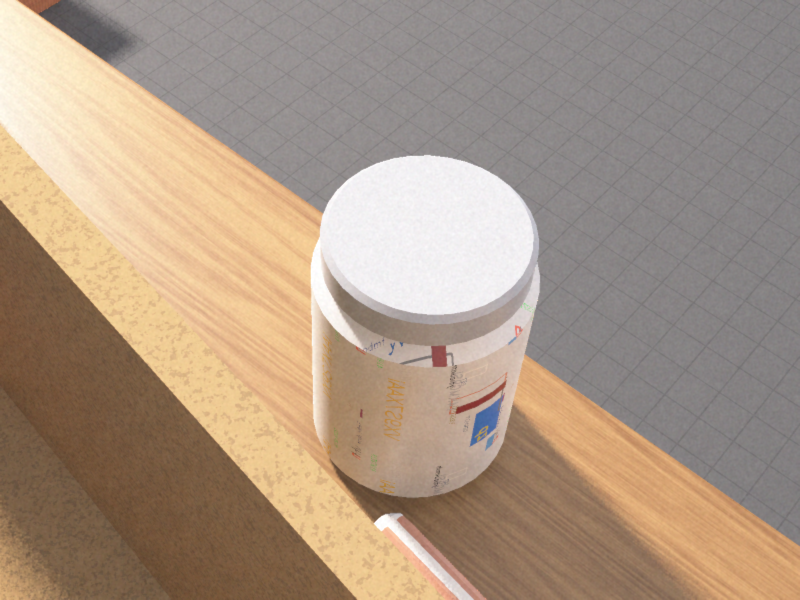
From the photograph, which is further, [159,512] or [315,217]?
[315,217]

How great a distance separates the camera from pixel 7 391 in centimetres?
43.1

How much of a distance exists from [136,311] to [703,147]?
1.28 m

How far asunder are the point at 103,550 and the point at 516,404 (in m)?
0.16

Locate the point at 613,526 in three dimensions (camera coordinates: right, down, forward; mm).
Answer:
(77, 81, 419)

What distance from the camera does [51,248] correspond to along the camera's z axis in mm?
266

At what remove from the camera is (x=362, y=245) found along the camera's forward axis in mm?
349

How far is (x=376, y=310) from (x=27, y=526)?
159 mm

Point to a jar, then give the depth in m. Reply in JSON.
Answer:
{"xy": [420, 322], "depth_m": 0.336}

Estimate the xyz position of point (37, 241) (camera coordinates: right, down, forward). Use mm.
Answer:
(-83, -13, 267)

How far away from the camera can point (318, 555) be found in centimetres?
22.4

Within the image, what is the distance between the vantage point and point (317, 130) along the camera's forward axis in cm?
143.5

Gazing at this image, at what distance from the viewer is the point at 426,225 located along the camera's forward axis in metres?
0.35

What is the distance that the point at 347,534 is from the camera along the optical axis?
0.23 meters

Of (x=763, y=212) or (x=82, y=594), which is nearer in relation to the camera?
(x=82, y=594)

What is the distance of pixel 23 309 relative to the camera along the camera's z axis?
0.32 meters

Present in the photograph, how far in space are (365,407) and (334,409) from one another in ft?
0.07
